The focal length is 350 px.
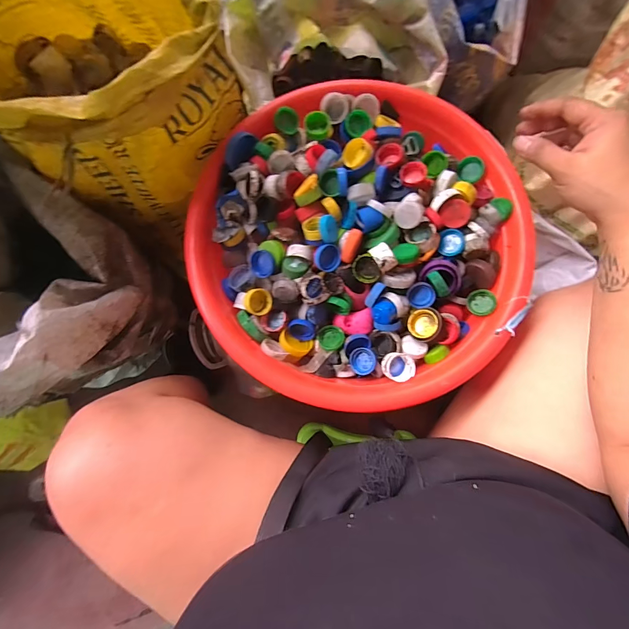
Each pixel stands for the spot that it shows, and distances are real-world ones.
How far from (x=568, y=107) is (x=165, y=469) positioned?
46.9 cm

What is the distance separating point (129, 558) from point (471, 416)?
37.2cm

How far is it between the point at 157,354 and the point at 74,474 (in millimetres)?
470

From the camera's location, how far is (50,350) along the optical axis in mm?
389

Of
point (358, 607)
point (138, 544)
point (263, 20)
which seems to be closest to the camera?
point (358, 607)

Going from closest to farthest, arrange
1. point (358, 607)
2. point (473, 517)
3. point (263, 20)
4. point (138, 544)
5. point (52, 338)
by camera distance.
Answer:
point (358, 607)
point (473, 517)
point (138, 544)
point (52, 338)
point (263, 20)

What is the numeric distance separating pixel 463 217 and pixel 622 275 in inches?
6.65

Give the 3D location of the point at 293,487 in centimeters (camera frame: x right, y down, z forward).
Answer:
(-2.1, 17.6, 35.7)

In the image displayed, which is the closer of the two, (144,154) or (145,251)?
(144,154)

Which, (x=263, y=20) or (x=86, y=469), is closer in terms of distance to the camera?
(x=86, y=469)

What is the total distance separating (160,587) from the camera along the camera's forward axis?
0.933ft

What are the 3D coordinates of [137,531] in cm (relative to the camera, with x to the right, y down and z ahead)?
(-14.7, 17.9, 29.1)

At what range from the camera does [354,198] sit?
0.404m

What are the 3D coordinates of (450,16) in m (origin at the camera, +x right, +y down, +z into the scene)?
(0.196, -0.428, 0.505)

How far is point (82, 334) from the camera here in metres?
0.417

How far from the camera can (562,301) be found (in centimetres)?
40.9

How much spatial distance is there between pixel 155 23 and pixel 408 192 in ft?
1.374

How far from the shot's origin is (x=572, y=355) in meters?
0.361

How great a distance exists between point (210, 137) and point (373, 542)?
0.460 meters

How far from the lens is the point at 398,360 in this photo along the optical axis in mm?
406

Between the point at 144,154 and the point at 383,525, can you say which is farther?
the point at 144,154

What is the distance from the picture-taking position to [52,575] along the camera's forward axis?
2.373 ft

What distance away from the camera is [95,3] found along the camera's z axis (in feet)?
1.337
